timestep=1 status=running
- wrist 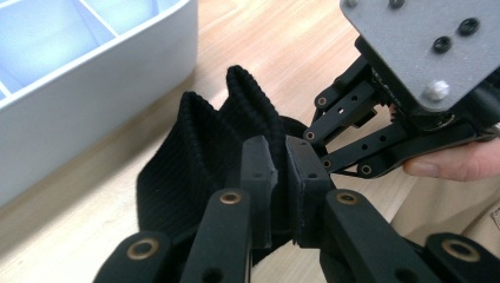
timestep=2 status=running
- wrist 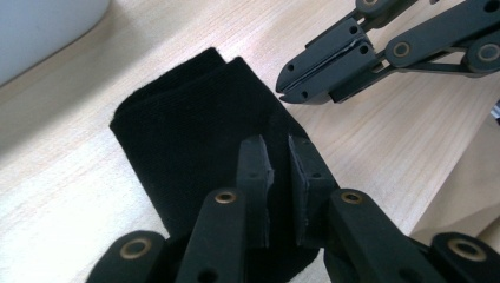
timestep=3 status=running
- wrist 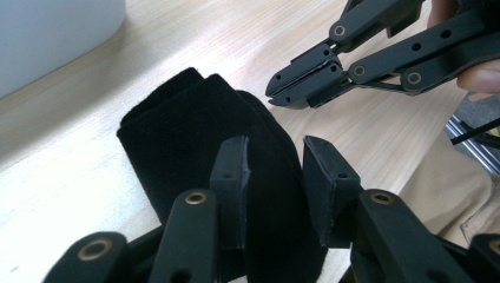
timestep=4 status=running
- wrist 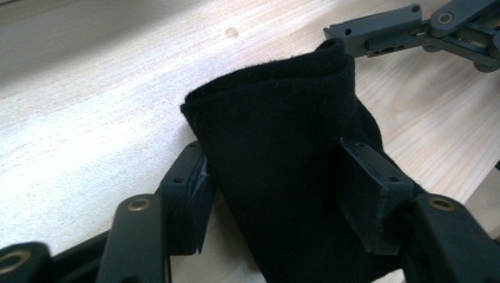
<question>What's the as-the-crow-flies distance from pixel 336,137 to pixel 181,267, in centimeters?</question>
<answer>7.4cm</answer>
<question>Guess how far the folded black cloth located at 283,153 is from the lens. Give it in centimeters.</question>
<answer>7.7cm</answer>
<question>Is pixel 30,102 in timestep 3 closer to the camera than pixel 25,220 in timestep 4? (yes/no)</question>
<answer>No</answer>
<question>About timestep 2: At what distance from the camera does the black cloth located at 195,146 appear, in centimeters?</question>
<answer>8.5cm</answer>
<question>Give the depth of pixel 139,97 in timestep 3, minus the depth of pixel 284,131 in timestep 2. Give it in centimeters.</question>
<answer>5.1cm</answer>
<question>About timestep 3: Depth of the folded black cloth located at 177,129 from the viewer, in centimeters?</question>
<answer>9.1cm</answer>
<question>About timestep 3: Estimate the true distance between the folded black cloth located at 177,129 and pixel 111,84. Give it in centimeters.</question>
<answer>7.9cm</answer>
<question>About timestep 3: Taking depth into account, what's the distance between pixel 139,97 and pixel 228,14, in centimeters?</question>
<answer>8.5cm</answer>
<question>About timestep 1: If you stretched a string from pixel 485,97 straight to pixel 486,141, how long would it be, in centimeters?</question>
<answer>3.3cm</answer>
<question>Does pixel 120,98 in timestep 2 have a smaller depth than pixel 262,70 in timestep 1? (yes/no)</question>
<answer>Yes</answer>
